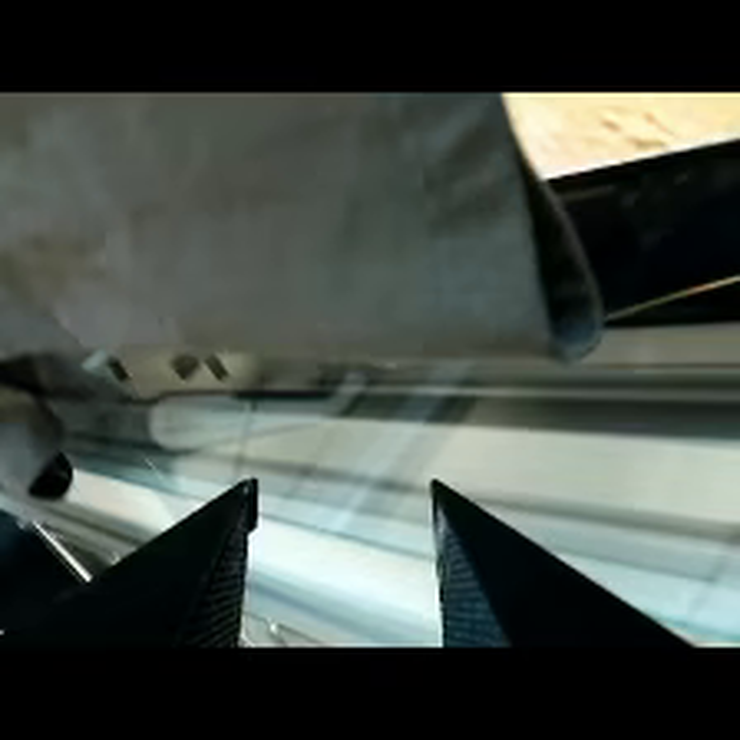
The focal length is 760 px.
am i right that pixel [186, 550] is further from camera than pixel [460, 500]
no

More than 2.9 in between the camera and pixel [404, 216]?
yes

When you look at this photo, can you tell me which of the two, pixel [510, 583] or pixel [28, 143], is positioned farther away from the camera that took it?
pixel [28, 143]

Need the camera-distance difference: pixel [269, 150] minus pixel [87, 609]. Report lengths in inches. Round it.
3 in

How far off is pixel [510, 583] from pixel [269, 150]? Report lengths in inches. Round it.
4 in

